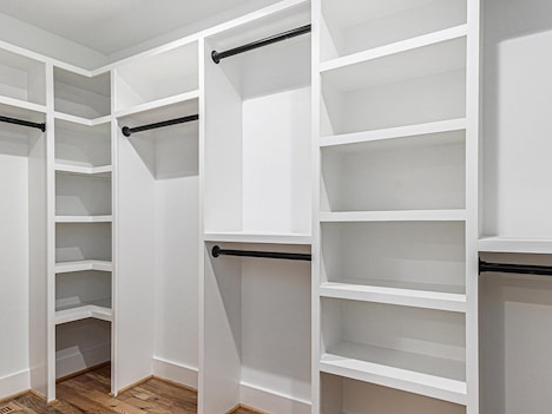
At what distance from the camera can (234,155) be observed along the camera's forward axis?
89.2 inches

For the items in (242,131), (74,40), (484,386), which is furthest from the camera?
(74,40)

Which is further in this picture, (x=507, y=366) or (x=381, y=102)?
(x=381, y=102)

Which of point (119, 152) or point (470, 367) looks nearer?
point (470, 367)

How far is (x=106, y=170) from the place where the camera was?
259cm

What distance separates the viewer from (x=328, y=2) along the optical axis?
5.60 feet

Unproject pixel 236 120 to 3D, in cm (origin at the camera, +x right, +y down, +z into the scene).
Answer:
(-23, -52, 230)

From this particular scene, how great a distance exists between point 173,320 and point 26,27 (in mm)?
2270

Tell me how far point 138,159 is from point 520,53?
2.31m

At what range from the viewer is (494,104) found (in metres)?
1.53

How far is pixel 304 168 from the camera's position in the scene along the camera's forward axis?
207 cm

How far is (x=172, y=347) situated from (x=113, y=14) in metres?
2.31

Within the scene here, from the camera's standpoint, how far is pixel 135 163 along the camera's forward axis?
2649 mm

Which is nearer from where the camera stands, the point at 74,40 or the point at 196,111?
the point at 196,111

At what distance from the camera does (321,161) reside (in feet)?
5.52

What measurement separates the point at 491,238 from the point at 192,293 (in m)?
1.92

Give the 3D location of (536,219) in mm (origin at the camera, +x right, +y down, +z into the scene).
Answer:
(1043, 52, 1419)

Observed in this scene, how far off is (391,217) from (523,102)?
0.72 metres

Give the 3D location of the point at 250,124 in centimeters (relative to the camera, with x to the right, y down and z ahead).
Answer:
(-15, -50, 230)

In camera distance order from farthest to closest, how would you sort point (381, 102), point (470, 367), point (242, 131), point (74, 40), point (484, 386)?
point (74, 40), point (242, 131), point (381, 102), point (484, 386), point (470, 367)

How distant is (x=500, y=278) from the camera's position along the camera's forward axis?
1488 mm

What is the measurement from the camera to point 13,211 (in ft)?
8.62

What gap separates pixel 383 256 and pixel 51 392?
2256 millimetres
